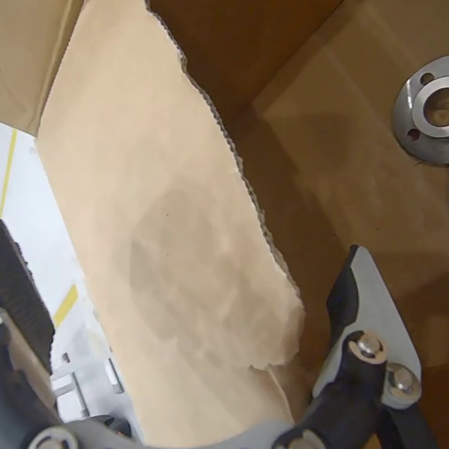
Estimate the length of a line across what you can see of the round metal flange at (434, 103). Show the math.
Real span ≈ 5.7 cm
Edges: (426, 64), (448, 164)
Apparent span = √((448 - 426)² + (164 - 64)²) = 102 px
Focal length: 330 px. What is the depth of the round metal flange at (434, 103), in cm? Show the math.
Depth = focal length × real span / apparent span = 330 × 5.7 / 102 = 18.4 cm
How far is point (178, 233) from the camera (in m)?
0.11
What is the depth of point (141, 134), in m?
0.12
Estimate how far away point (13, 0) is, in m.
0.13
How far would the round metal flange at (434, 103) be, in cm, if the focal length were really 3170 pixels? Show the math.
Depth = focal length × real span / apparent span = 3170 × 5.7 / 102 = 177.1 cm
